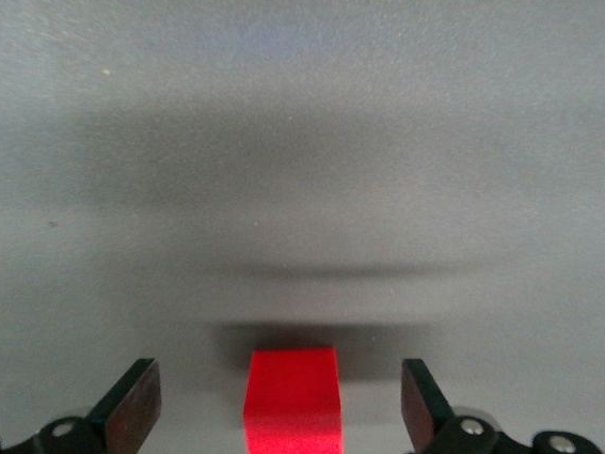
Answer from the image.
Operator: depth of the spot at pixel [254, 120]
Robot: approximately 13.7 centimeters
Operator: Find the depth of the spot at pixel [222, 206].
Robot: approximately 14.7 centimeters
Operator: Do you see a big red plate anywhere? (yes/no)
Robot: no
Operator: Tell me how far it is between the spot at pixel [40, 288] and the red cube at pixel [293, 415].
Robot: approximately 10.8 centimeters
